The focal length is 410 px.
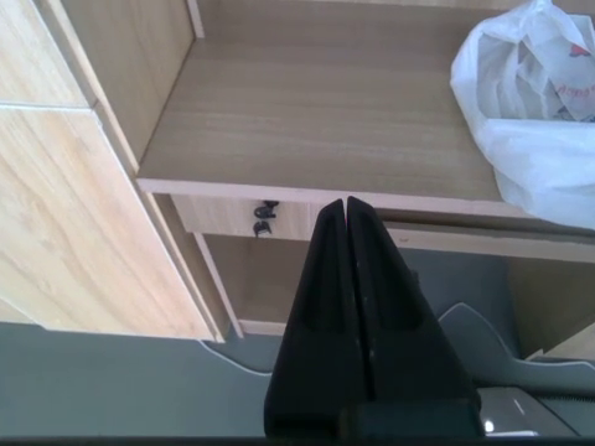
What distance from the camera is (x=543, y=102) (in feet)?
1.751

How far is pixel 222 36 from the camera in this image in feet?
2.072

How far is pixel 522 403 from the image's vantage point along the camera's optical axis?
866 mm

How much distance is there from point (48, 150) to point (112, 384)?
2.341 feet

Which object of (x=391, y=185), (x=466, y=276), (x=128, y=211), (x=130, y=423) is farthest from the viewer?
(x=466, y=276)

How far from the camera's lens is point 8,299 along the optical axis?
793mm

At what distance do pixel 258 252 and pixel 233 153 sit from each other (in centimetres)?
55.2

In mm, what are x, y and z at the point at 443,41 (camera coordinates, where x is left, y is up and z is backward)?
(-224, 279, -622)

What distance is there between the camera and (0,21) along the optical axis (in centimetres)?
32.3

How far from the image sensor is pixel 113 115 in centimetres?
41.6

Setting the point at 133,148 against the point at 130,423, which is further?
the point at 130,423

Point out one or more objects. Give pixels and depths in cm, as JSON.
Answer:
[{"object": "bag", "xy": [559, 105], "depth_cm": 52.6}]

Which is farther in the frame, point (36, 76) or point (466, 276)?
point (466, 276)

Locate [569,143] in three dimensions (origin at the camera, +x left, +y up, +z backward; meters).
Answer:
(-0.262, 0.077, -0.385)

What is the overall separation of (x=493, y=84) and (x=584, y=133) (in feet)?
0.619

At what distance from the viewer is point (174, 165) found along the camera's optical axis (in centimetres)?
48.0

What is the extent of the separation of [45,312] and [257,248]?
47.6cm

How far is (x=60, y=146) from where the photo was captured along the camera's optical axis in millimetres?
435
